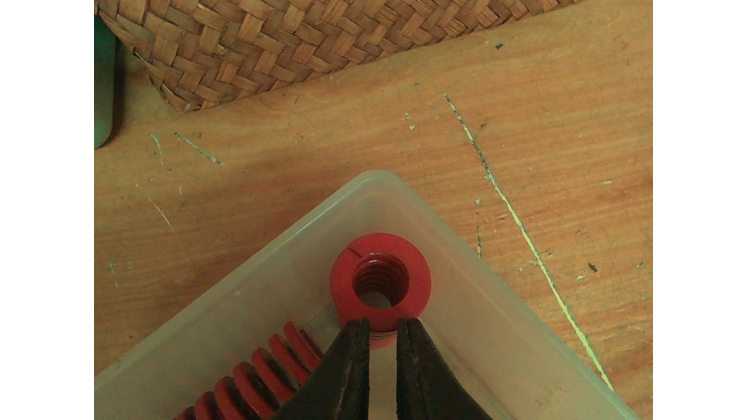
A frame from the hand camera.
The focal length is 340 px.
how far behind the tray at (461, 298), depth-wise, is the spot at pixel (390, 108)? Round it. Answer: roughly 0.04 metres
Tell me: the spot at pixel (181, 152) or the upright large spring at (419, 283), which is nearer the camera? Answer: the upright large spring at (419, 283)
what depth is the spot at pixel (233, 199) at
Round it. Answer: roughly 0.17 metres
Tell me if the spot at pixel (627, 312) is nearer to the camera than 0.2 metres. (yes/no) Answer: yes
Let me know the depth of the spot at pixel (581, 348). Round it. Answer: roughly 0.14 metres
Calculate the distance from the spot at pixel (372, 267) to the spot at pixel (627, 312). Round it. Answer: roughly 0.12 metres
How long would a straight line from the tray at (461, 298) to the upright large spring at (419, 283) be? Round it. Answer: roughly 0.05 metres
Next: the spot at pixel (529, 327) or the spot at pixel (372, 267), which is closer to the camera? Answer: the spot at pixel (372, 267)
